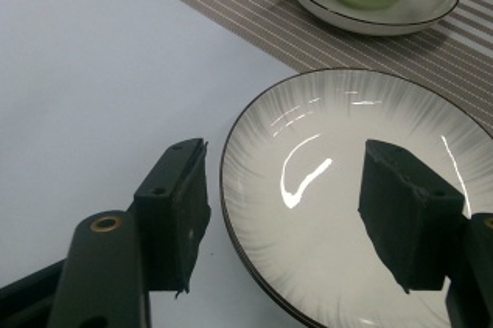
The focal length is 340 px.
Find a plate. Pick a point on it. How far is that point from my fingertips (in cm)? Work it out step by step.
Where the fingertips would meet: at (290, 193), depth ≈ 11.4 cm
Plate: at (414, 13), depth ≈ 33.7 cm
Ahead = object depth − fingertip depth = 33.7 − 11.4 = 22.3 cm
Right of the fingertips ≈ 14.4 cm
Down from the fingertips ≈ -16.6 cm
Total distance = √(ahead² + right² + down²) = √(22.3² + 14.4² + (-16.6)²) = 31.3 cm
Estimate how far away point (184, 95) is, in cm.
27.2
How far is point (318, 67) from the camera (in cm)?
29.9
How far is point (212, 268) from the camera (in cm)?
20.2
